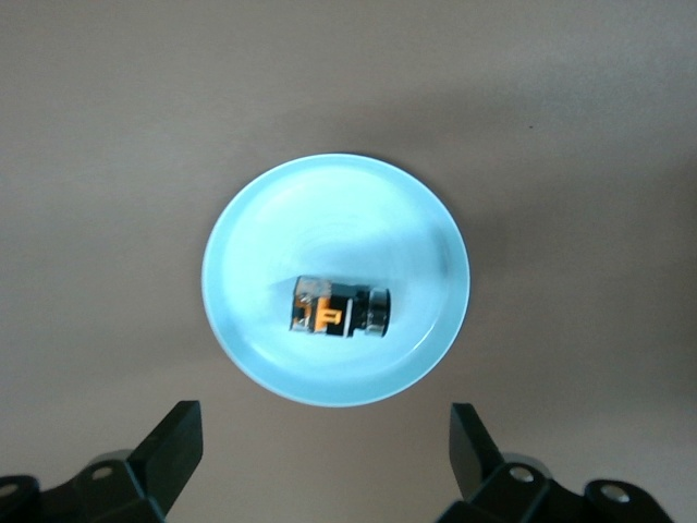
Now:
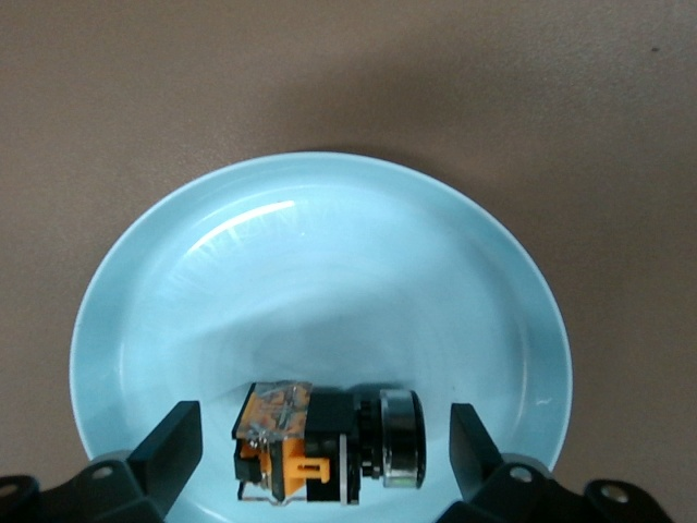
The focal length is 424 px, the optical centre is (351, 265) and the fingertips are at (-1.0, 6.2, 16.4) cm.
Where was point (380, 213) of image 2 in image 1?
[382, 191]
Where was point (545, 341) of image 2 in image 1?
[458, 270]
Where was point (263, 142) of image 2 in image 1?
[325, 144]
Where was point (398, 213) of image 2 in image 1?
[391, 192]
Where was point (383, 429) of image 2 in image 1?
[369, 304]
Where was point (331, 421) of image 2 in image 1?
[345, 292]
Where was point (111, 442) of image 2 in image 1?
[218, 301]
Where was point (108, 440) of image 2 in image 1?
[217, 299]
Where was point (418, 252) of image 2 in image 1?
[399, 215]
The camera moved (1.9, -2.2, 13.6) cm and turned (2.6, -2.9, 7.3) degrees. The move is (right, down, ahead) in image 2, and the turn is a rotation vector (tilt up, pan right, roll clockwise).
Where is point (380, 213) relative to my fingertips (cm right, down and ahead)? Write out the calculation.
Same point in image 1: (382, 191)
Lens distortion: small
Corrected for the turn = (382, 191) rotated by (-2.6, 2.9, -7.3) degrees = (395, 206)
Disparity in x = 395 - 380 = 15 px
Pixels from centre = 395 - 351 = 44 px
Depth = (focal length * move right - pixels from centre * move ahead) / disparity = (424 * 1.9 - 44 * 13.6) / 15 = (805.6 - 598.4) / 15 = 207.2 / 15 = 13.8 cm
Right of the camera = (x - centre x) * depth / focal length = (380 - 351) * 13.8 / 424 = 0.9 cm
Down from the camera = (y - centre y) * depth / focal length = (213 - 265) * 13.8 / 424 = -1.7 cm
Offset = (right, down, depth) - fingertips = (0.9, -1.7, 13.8) - (-1.0, 6.2, 16.4) = (1.9, -7.9, -2.6) cm
Between the fingers? no
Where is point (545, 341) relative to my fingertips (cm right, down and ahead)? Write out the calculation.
Same point in image 1: (458, 270)
Lens distortion: small
Corrected for the turn = (458, 270) rotated by (-2.6, 2.9, -7.3) degrees = (482, 274)
Disparity in y = 274 - 341 = -67 px
Pixels from centre = 274 - 265 = 9 px
Depth = (focal length * move down - pixels from centre * move ahead) / disparity = (424 * (-2.2) - 9 * 13.6) / (-67) = (-932.8 - 122.4) / (-67) = -1055.2 / (-67) = 15.7 cm
Right of the camera = (x - centre x) * depth / focal length = (545 - 351) * 15.7 / 424 = 7.2 cm
Down from the camera = (y - centre y) * depth / focal length = (341 - 265) * 15.7 / 424 = 2.8 cm
Offset = (right, down, depth) - fingertips = (7.2, 2.8, 15.7) - (-1.0, 6.2, 16.4) = (8.2, -3.4, -0.7) cm
Between the fingers? no
